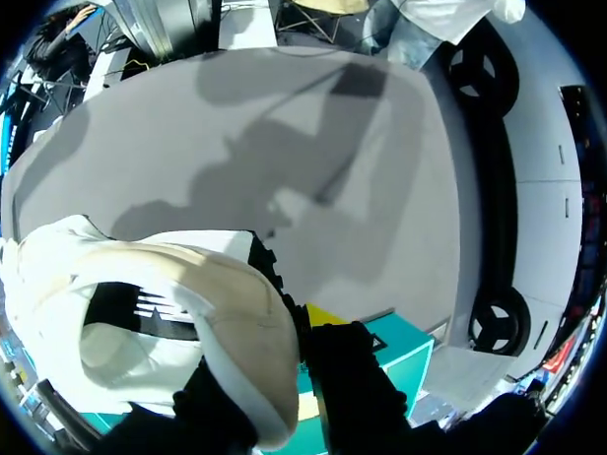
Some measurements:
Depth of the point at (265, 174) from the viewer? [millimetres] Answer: 338
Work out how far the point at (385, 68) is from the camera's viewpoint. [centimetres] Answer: 38.8
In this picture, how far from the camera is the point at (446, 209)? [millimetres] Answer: 454
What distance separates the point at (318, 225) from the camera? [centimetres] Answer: 36.6
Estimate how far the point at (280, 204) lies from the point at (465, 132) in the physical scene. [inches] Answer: 25.4
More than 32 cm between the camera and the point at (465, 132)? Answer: Yep.
